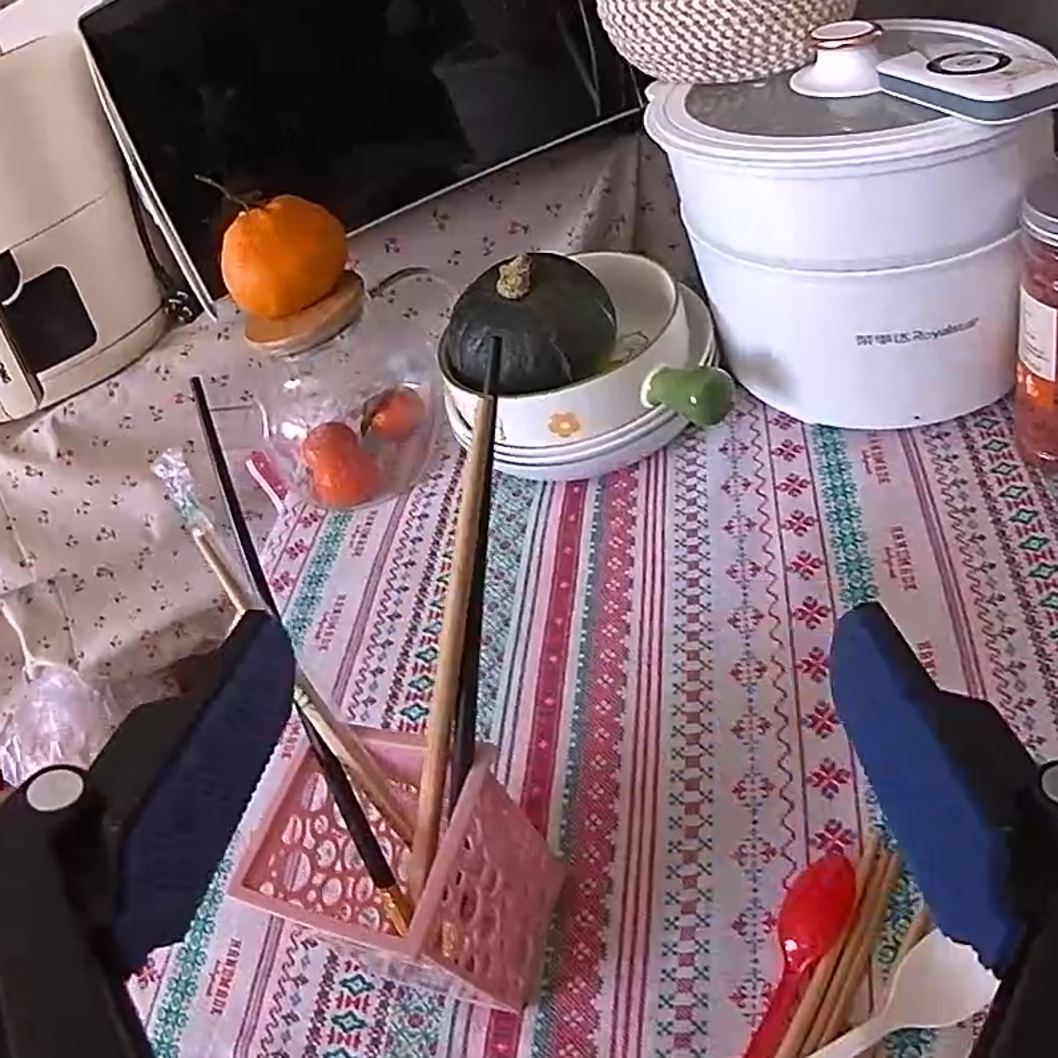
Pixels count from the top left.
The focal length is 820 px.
- need width of the dark squash
- About 9.7 cm.
- How far apart are the red spoon at [819, 894] and the white spoon at [937, 985] in real space, point to point?
- About 5.9 cm.
